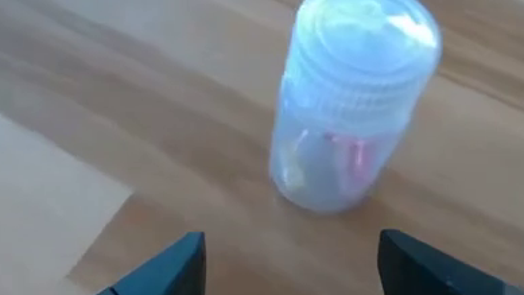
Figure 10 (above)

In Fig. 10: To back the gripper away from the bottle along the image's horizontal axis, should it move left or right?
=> Left
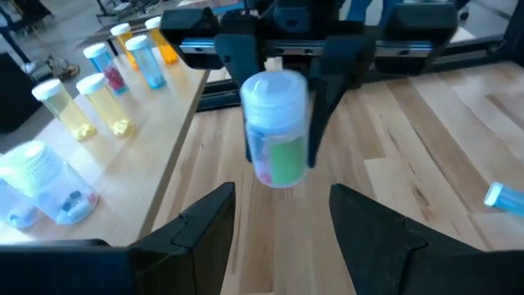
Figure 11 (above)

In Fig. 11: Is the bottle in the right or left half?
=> Left
